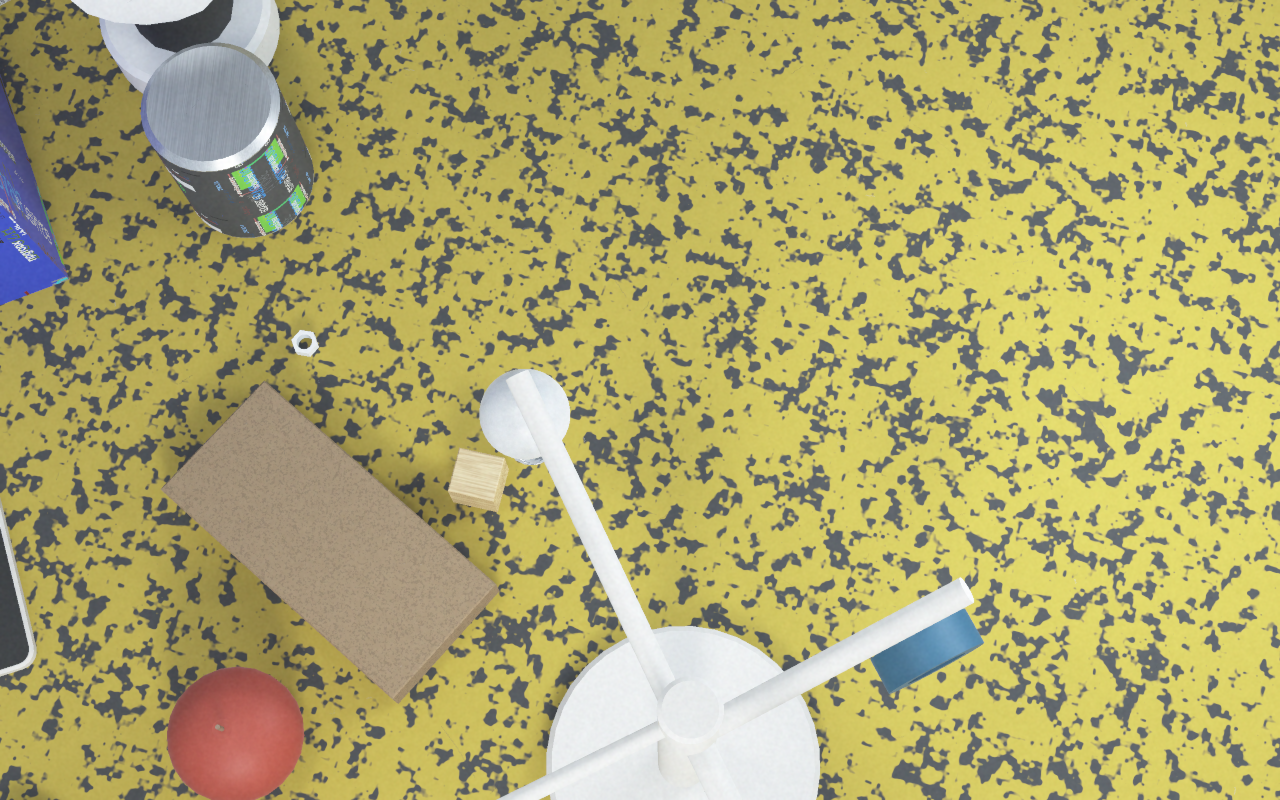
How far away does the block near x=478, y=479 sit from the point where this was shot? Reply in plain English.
In camera coordinates, the block near x=478, y=479 has a depth of 103.1cm.
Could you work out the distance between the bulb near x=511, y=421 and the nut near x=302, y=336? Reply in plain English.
Measured point to point, the bulb near x=511, y=421 and the nut near x=302, y=336 are 24.4cm apart.
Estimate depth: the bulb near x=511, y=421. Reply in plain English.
The estimated depth of the bulb near x=511, y=421 from the camera is 88.0cm.
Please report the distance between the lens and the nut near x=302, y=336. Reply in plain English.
The nut near x=302, y=336 is at a depth of 108.1cm.
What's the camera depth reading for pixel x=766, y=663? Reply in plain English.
The camera depth at pixel x=766, y=663 is 101.9cm.
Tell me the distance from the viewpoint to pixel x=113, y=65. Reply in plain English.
By my estimate, pixel x=113, y=65 is 113.0cm from the camera.
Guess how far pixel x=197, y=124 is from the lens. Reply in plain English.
The camera depth at pixel x=197, y=124 is 100.0cm.
